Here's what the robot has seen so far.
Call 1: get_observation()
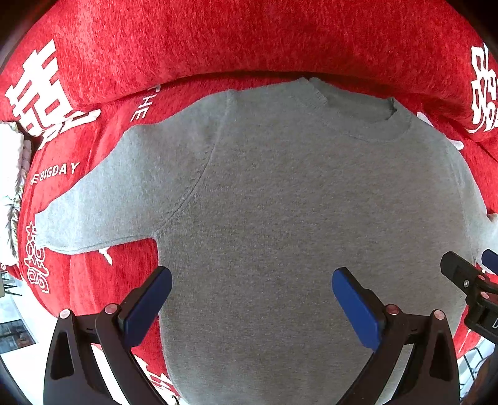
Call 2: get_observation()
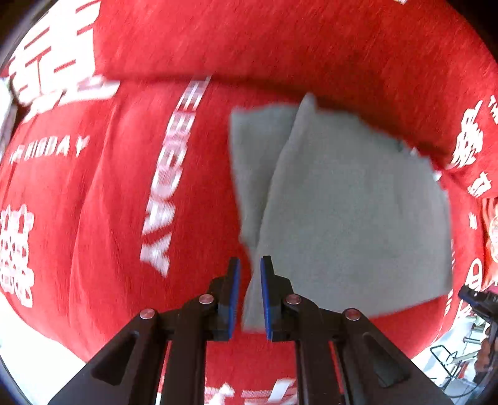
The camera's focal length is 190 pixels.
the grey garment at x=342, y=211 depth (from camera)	18.9 cm.
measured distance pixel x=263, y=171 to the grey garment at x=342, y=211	9.4 cm.
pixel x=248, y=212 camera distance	18.1 cm.
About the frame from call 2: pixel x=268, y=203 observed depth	18.1 cm.
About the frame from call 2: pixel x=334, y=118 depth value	23.7 cm.
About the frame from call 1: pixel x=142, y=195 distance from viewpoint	18.9 cm.
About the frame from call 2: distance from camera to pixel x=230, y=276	9.8 cm.
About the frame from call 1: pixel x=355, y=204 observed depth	17.5 cm.
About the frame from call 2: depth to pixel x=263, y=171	19.2 cm.
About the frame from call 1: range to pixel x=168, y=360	15.6 cm.
